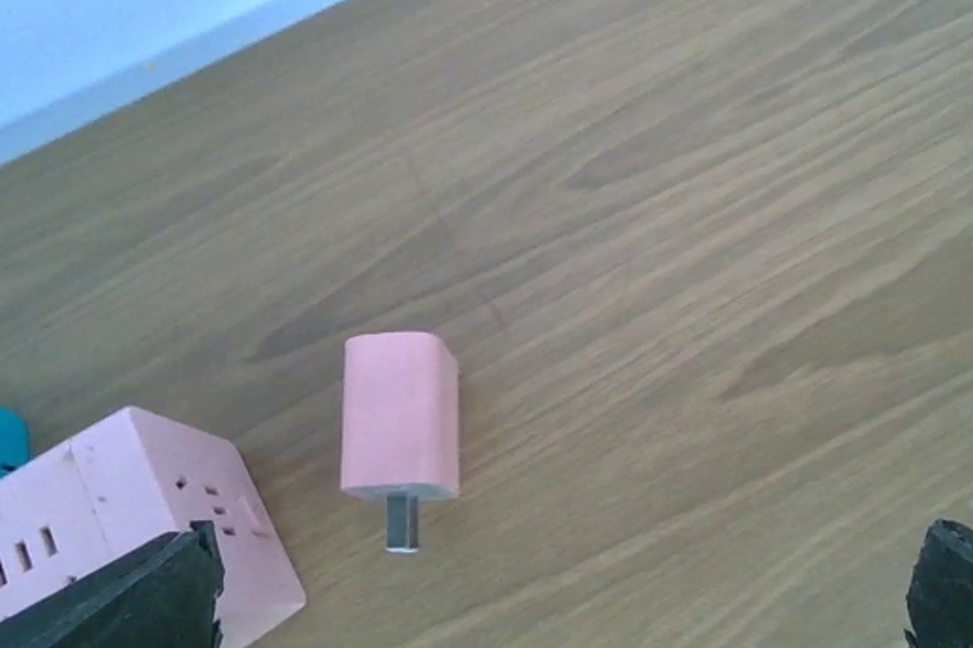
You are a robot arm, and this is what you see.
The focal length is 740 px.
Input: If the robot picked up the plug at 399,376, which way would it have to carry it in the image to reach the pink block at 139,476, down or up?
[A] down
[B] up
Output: A
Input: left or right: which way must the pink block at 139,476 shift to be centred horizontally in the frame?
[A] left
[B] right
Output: B
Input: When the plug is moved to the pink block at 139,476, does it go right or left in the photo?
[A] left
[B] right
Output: A
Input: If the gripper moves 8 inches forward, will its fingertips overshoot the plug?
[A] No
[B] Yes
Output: B
